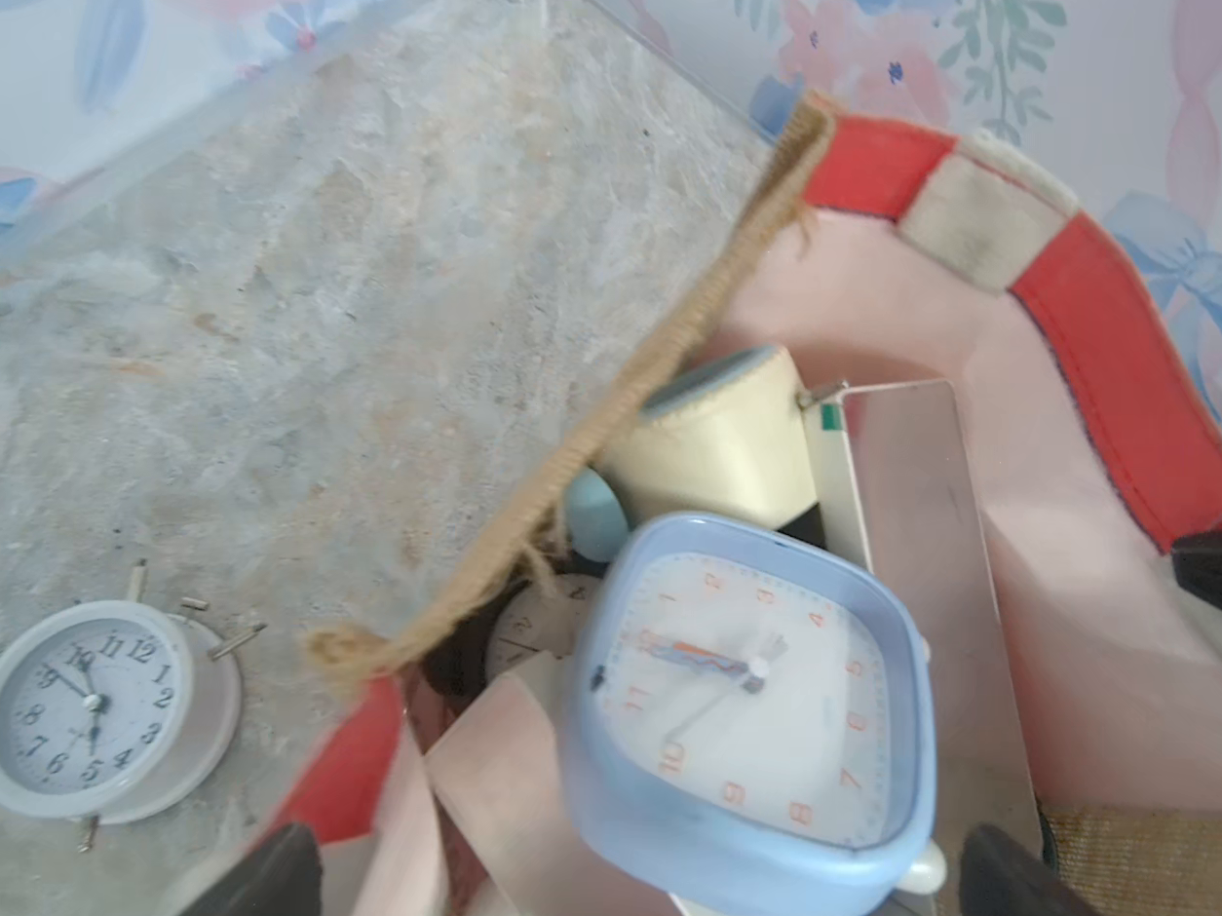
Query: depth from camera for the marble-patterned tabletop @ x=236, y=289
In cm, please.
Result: 39.1 cm from the camera.
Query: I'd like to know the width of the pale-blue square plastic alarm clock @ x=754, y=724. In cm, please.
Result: Around 9.3 cm across.
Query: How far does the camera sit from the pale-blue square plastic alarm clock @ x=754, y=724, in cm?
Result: Somewhere near 16.8 cm.
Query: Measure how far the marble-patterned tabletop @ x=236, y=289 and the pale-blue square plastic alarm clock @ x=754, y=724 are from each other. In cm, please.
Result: Around 39.0 cm, point to point.
